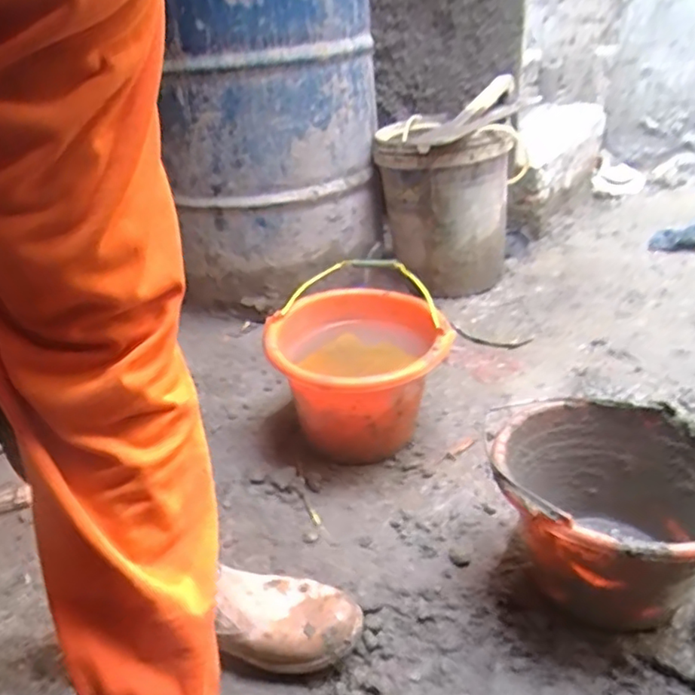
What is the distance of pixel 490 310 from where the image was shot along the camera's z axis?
4.445ft

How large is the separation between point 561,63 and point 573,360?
3.920ft

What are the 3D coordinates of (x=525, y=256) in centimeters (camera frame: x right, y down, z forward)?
(44.5, -22.7, 148.8)

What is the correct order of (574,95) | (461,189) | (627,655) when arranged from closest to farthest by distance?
(627,655), (461,189), (574,95)

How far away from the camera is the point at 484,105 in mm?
1361

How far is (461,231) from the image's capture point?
1310 millimetres

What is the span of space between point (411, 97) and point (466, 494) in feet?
3.589

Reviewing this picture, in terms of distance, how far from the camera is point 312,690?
60.2 cm

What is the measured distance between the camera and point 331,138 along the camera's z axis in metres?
1.260

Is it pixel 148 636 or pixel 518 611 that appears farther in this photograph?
pixel 518 611

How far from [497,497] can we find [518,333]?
1.598 feet

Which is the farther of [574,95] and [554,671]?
[574,95]

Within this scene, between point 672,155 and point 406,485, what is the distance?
4.958 ft

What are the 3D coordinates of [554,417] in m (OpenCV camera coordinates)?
(0.242, 0.082, 0.698)

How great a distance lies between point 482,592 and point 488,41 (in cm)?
124.0

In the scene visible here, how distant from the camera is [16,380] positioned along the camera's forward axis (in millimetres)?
279

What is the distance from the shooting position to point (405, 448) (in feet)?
3.109

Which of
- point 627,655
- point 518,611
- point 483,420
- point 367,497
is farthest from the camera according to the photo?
point 483,420

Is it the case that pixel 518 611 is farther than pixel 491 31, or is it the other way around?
pixel 491 31

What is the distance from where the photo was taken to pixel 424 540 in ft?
2.592

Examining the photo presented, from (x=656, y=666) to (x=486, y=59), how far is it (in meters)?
1.279

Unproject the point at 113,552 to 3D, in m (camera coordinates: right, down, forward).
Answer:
(-0.109, 0.095, 0.278)

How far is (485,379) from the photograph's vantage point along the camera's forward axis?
3.598 ft
